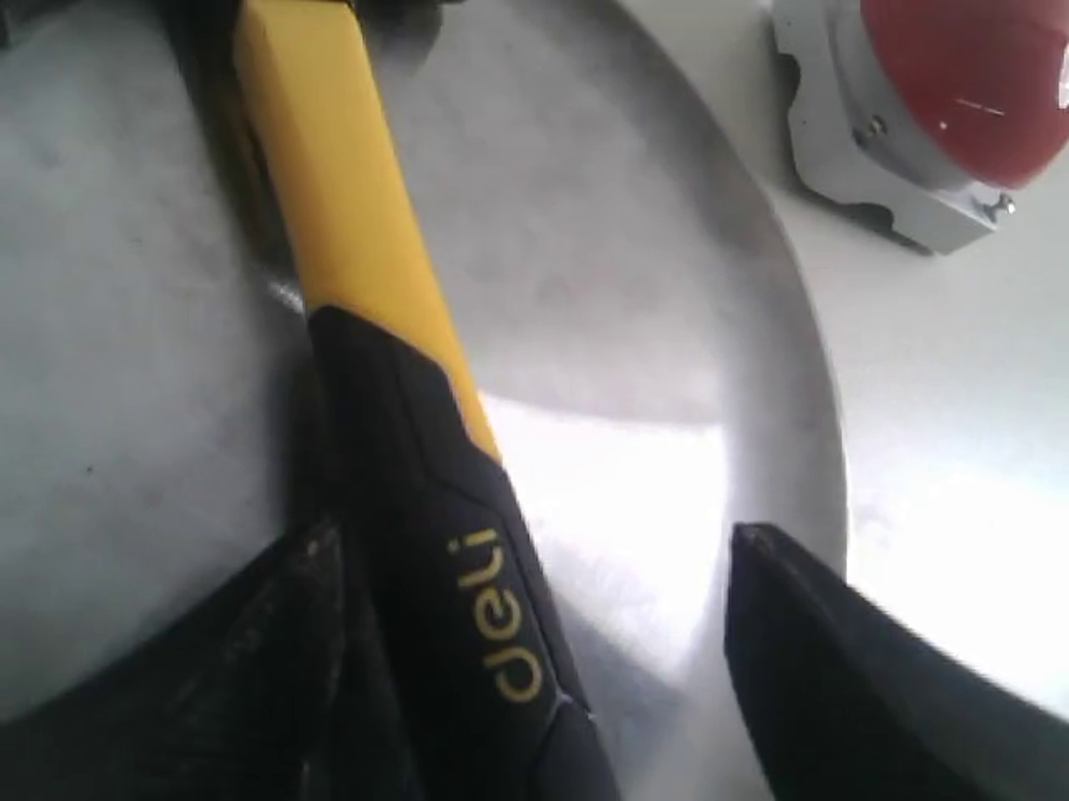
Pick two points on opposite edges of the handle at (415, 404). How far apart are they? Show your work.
True span: about 2.5 cm
Edges: (336, 432), (474, 385)
Span in the image = sqrt((474 - 336)^2 + (432 - 385)^2) = 146 px
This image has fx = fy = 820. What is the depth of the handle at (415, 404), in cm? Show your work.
Depth = focal length * true span / span in the image = 820 * 2.5 / 146 = 14.0 cm
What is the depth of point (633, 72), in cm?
23.4
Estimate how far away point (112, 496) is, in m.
0.14
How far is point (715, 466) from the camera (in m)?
0.20
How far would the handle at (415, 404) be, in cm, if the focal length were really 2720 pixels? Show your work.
Depth = focal length * true span / span in the image = 2720 * 2.5 / 146 = 46.6 cm
